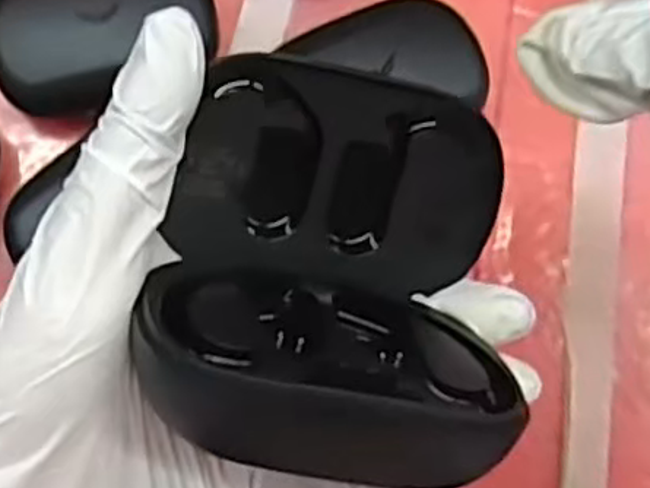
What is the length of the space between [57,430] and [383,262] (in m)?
0.093

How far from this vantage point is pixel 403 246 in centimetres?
24.6

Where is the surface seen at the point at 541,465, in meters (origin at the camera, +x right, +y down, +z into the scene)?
(0.077, 0.079, 0.366)

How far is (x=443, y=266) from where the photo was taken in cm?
24.9

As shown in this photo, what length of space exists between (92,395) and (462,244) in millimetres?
104

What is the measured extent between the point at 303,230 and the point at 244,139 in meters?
0.028

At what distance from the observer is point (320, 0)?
14.70 inches

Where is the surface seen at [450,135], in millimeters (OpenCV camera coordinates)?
(32, -28, 241)

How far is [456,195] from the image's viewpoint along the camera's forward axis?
0.246m

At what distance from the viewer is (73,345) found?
0.193m

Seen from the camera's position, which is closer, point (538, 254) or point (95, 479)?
point (95, 479)

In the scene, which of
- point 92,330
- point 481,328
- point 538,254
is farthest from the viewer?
point 538,254

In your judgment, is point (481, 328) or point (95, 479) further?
point (481, 328)

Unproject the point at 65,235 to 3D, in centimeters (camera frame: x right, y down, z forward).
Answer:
(-5.7, -0.2, 20.0)

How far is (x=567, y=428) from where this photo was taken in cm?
36.6

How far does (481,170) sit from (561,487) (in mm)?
166

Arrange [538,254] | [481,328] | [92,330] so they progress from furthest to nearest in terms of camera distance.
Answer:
[538,254]
[481,328]
[92,330]

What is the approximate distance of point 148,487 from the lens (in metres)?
0.215

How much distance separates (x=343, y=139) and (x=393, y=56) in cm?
10.9

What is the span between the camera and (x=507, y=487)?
1.200 ft

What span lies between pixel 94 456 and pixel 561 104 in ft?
0.424

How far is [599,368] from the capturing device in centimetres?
37.2

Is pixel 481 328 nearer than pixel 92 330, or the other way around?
pixel 92 330
